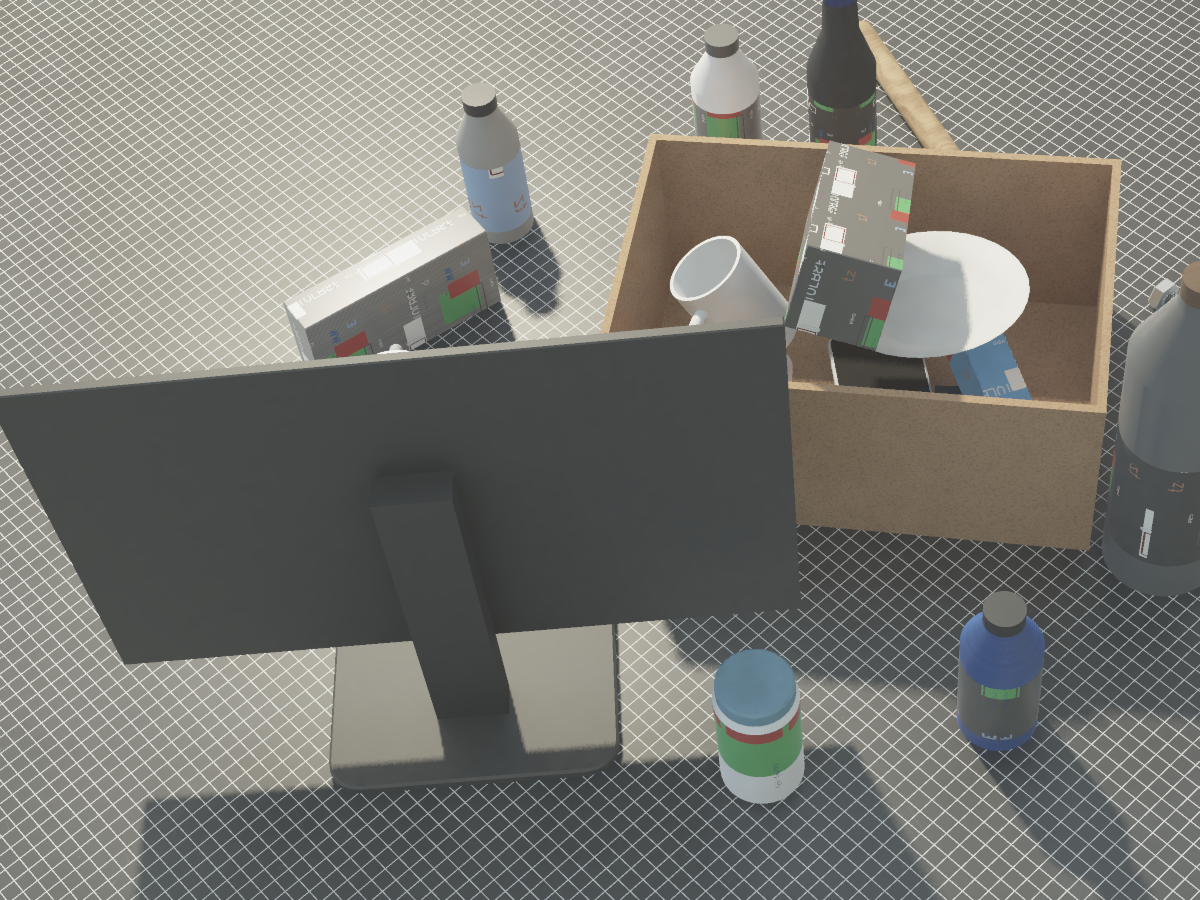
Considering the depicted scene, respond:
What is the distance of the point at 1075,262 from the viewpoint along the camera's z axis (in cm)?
177.6

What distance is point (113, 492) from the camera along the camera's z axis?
1432mm

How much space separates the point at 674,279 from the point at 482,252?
8.11 inches

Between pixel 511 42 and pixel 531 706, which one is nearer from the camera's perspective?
pixel 531 706

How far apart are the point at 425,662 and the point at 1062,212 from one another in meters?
0.637

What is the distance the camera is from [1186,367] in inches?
56.74

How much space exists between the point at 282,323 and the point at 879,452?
23.06 inches

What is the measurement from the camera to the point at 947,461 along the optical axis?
1609 mm

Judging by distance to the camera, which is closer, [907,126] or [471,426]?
[471,426]

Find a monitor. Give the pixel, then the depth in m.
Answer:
(432, 527), 1.428 m

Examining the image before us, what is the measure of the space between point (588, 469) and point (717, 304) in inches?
11.92

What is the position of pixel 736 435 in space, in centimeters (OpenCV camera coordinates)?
(9.0, -1.0, 140.3)

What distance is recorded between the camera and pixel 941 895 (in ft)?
4.911

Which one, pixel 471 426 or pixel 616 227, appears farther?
pixel 616 227

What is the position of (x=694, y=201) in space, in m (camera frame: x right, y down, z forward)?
(0.080, -0.210, 1.805)

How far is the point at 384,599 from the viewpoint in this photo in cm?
153.9

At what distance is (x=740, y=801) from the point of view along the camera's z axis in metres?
1.560

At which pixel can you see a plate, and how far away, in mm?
(952,295), 1688 mm

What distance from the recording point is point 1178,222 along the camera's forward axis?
186.7 centimetres
